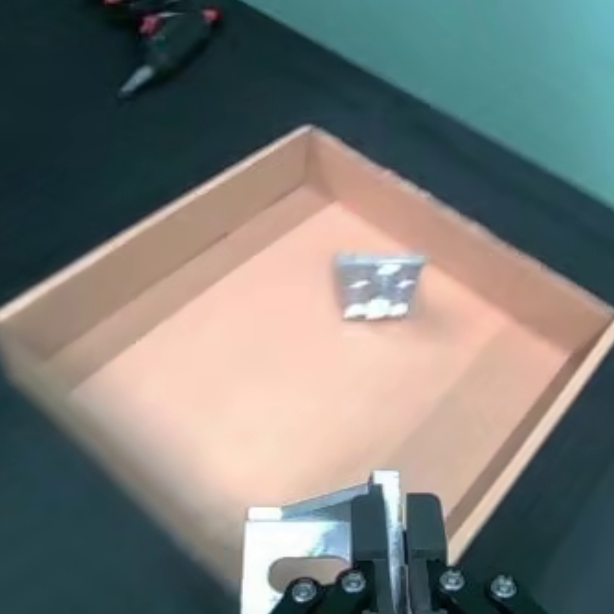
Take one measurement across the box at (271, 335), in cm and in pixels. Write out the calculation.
Physical size ~ 19.9 cm
Opposite edges: (128, 230), (496, 502)
Apparent size = sqrt((496 - 128)**2 + (502 - 230)**2) = 458 px
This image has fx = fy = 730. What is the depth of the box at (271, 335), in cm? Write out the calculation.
Distance = focal length * physical size / apparent size = 730 * 19.9 / 458 = 31.7 cm
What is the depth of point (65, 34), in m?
0.510
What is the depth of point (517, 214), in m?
0.444
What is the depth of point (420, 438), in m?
0.326
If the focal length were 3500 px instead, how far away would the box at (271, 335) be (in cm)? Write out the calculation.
Distance = focal length * physical size / apparent size = 3500 * 19.9 / 458 = 152.1 cm
